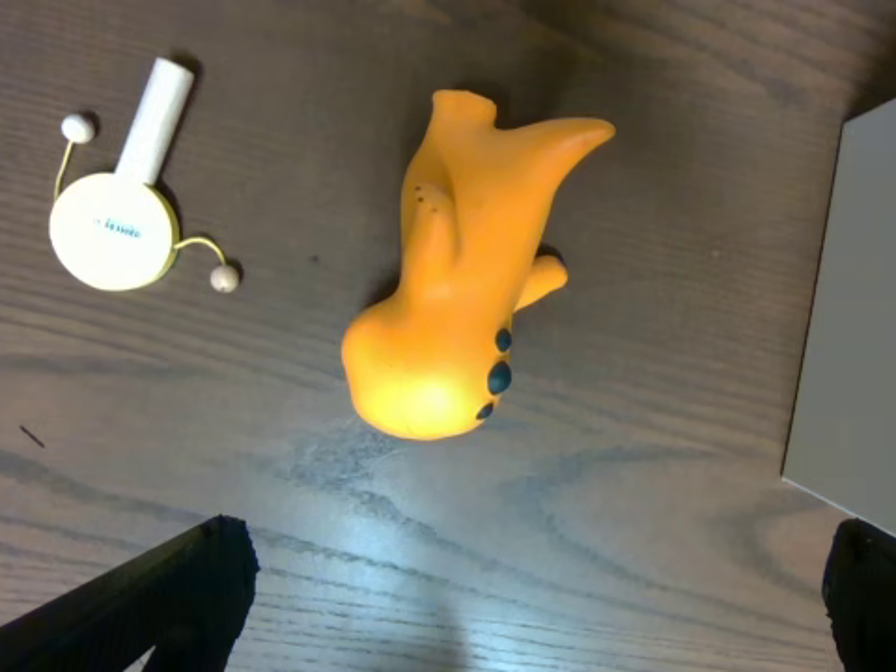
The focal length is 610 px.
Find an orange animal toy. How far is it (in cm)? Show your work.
Position in the image: (428, 338)
Edges: (407, 438), (522, 128)
Size in pixels = √((522 − 407)² + (438 − 128)²) = 331 px
True size ≈ 12.9 cm
Distance = focal length × true size ÷ size in pixels = 610 × 12.9 ÷ 331 = 23.8 cm
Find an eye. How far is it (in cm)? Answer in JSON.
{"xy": [499, 374], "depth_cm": 23.5}
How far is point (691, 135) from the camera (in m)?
0.301
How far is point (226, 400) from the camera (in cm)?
27.8
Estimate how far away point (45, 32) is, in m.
0.261
